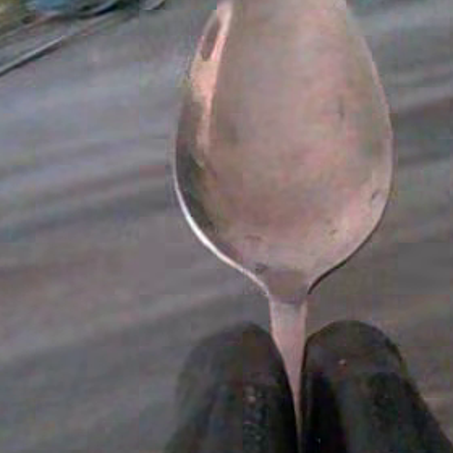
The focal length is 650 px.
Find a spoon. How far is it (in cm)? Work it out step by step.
Position in the image: (282, 117)
Edge pixels: (175, 153), (374, 226)
Span in the image = √((374 - 175)² + (226 - 153)²) = 212 px
True span ≈ 4.0 cm
Depth = focal length · true span / span in the image = 650 · 4.0 / 212 = 12.3 cm
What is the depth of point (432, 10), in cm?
31.7
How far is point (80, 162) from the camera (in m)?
0.24
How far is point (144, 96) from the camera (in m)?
0.29
